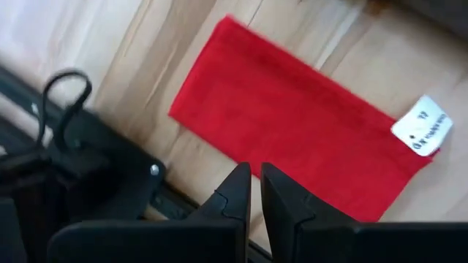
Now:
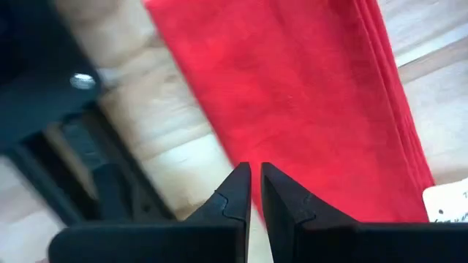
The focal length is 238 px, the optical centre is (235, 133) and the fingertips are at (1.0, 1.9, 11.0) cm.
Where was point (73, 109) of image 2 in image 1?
[154, 188]
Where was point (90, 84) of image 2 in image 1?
[158, 169]
